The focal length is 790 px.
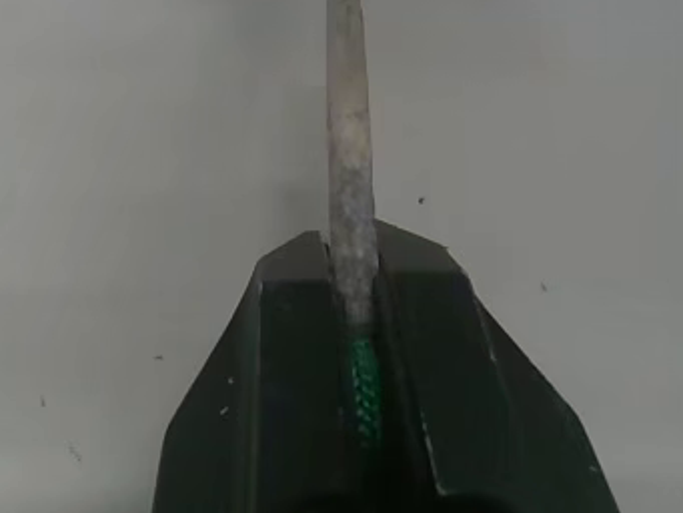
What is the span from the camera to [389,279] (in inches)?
3.09

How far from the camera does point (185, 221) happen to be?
11.3cm

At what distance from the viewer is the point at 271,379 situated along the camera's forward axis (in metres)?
0.068

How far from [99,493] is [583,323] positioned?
67 mm

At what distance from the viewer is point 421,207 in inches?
4.60

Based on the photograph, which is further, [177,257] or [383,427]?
[177,257]

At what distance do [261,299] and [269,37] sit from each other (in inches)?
2.69

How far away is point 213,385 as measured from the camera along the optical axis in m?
0.072

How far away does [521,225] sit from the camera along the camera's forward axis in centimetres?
11.7

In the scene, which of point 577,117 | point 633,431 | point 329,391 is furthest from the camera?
point 577,117

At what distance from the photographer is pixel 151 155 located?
0.119 metres

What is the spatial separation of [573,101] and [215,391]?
0.274 feet

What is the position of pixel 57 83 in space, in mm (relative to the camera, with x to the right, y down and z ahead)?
(-47, -28, 124)

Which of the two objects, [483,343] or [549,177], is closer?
[483,343]

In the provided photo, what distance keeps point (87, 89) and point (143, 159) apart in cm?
1.7

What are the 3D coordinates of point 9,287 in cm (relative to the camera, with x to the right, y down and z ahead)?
(-4.6, 0.4, 10.7)

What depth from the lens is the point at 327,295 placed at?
3.02 inches

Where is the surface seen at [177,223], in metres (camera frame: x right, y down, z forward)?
(-0.024, -0.005, 0.113)

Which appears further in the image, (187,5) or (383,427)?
(187,5)

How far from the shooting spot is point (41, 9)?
131 millimetres

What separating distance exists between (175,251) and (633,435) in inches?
2.54

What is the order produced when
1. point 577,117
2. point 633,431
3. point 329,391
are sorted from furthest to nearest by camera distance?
point 577,117, point 633,431, point 329,391

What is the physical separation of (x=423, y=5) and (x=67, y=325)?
0.263 ft
